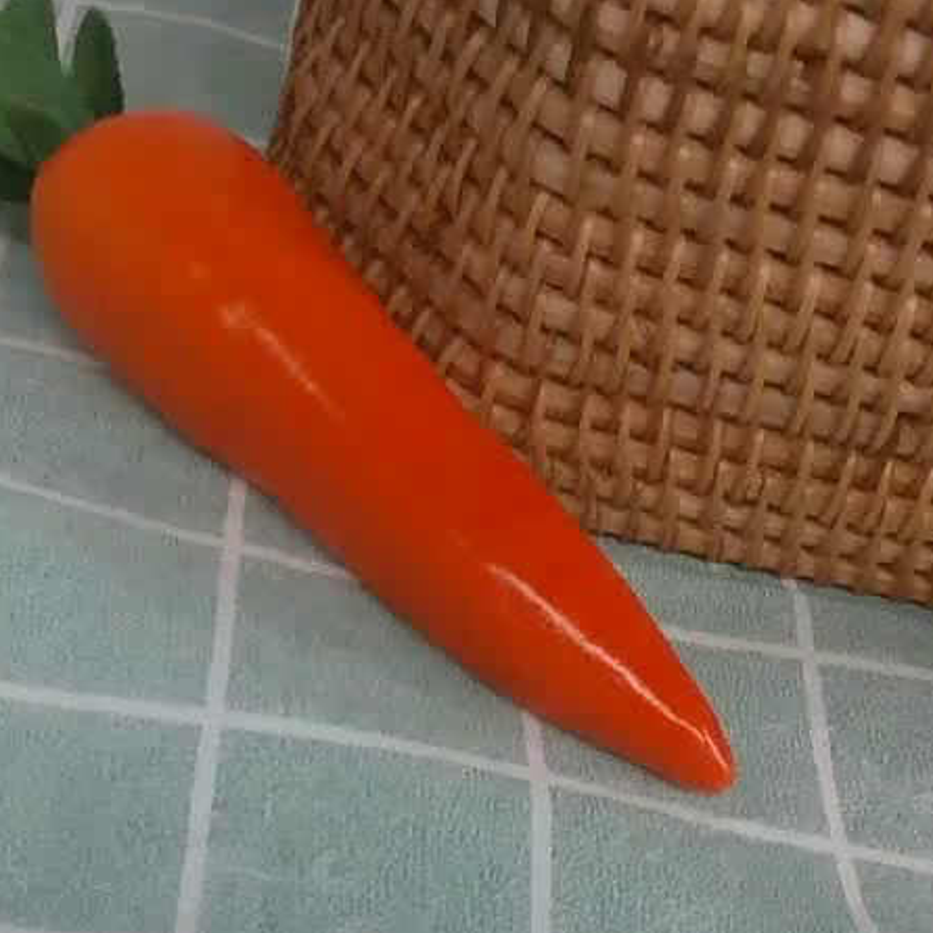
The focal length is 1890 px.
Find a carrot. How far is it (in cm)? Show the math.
Pixel: (214, 298)
Endpoints: (190, 442), (340, 253)
Size in pixels = sqrt((340 - 190)^2 + (442 - 253)^2) = 241 px
Physical size ≈ 4.0 cm
Depth = focal length * physical size / size in pixels = 1890 * 4.0 / 241 = 31.4 cm
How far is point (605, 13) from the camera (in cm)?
25.7
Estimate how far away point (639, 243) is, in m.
0.279
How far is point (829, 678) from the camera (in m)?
0.313
